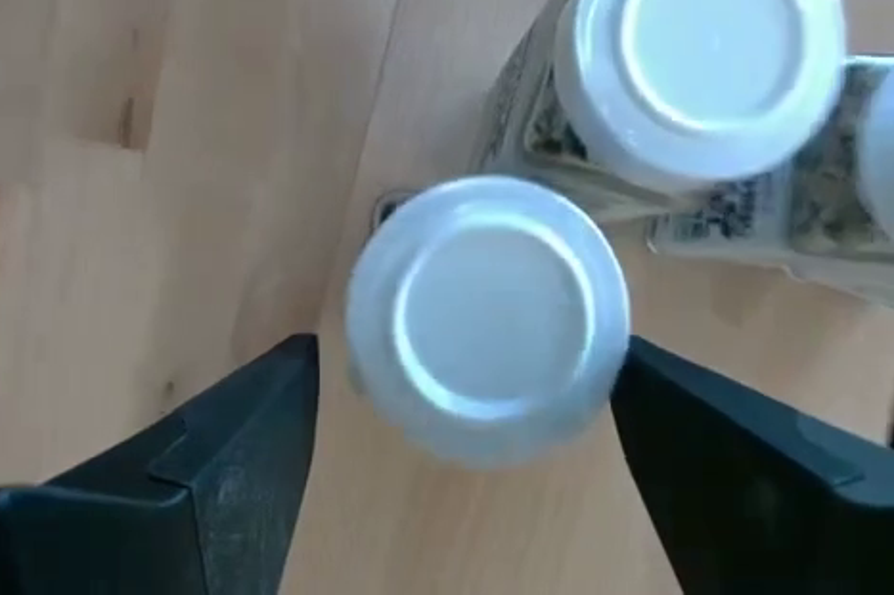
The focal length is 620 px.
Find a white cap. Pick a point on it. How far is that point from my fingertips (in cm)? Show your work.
Where the fingertips would meet: pixel (468, 360), depth ≈ 10.9 cm
White cap: pixel (487, 305), depth ≈ 9.6 cm
Ahead = object depth - fingertip depth = 9.6 - 10.9 = -1.3 cm
Right of the fingertips ≈ 0.2 cm
Down from the fingertips ≈ -1.1 cm
Straight-line distance = sqrt(ahead^2 + right^2 + down^2) = sqrt((-1.3)^2 + 0.2^2 + (-1.1)^2) = 1.7 cm
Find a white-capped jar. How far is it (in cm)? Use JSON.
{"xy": [879, 215], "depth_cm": 11.1}
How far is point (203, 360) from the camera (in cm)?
24.4
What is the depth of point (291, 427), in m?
0.088
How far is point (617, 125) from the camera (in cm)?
9.9
